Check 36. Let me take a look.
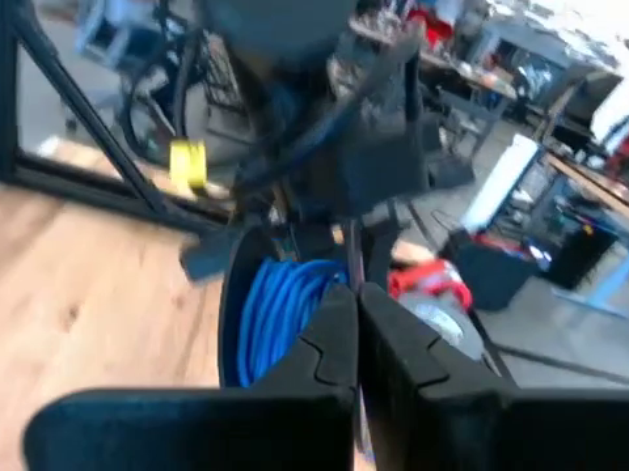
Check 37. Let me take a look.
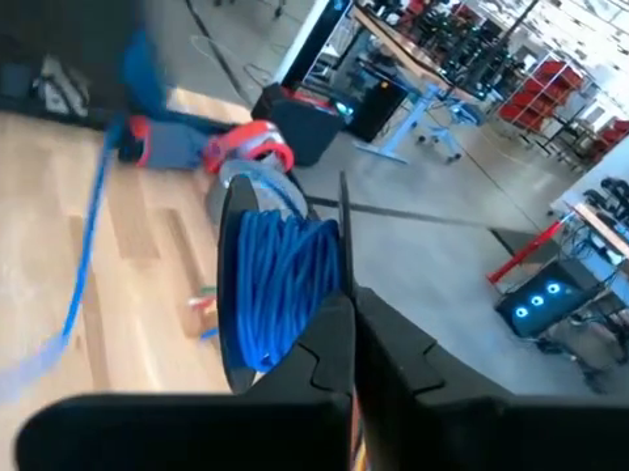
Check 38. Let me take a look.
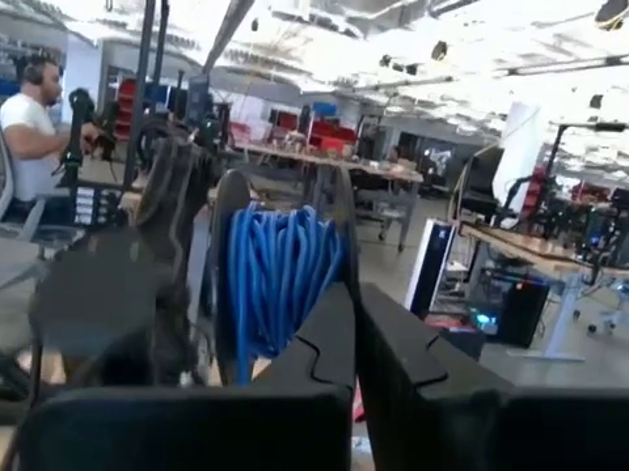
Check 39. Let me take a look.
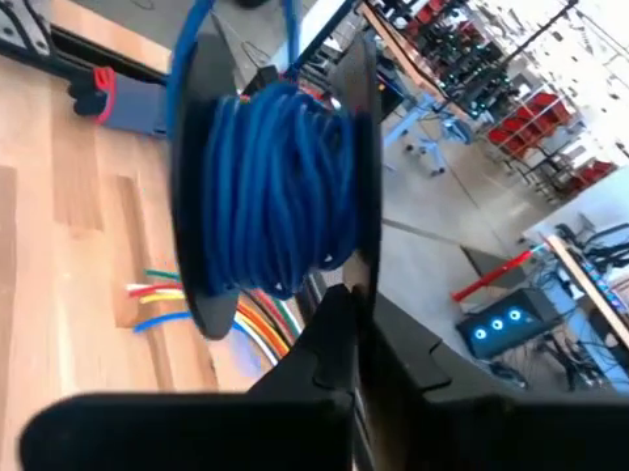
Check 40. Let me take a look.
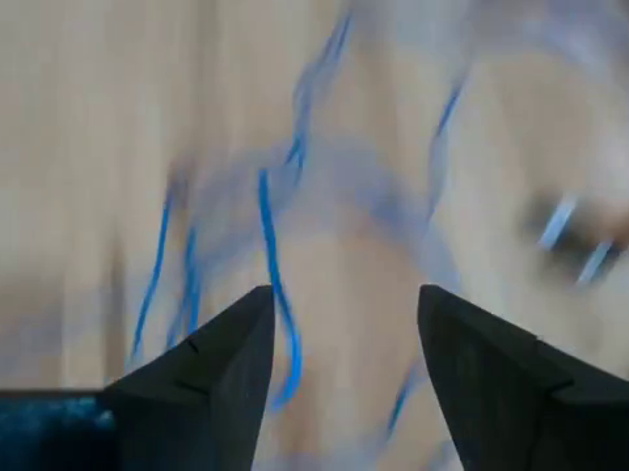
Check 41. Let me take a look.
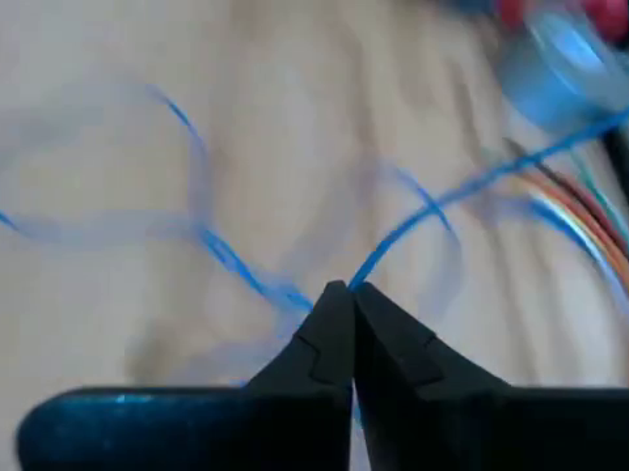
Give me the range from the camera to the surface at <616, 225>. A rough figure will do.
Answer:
41 cm
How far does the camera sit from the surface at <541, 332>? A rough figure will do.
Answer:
31 cm
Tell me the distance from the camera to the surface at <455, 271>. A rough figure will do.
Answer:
30 cm
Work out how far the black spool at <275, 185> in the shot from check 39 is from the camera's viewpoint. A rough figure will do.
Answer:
10 cm
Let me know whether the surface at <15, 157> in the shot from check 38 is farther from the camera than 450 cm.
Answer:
no
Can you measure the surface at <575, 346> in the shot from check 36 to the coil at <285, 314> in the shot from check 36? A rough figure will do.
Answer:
296 cm
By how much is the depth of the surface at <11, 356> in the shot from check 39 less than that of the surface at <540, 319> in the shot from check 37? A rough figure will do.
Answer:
224 cm
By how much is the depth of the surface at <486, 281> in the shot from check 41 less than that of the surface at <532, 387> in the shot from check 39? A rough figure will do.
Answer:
267 cm
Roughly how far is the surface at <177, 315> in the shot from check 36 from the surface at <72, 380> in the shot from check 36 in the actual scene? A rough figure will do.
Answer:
14 cm
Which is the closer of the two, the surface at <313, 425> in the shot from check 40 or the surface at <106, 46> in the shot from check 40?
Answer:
the surface at <313, 425> in the shot from check 40
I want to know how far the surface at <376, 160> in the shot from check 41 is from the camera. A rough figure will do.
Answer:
32 cm
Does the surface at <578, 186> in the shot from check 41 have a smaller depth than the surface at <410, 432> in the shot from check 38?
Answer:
no
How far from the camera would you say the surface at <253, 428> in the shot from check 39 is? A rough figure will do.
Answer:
3 cm
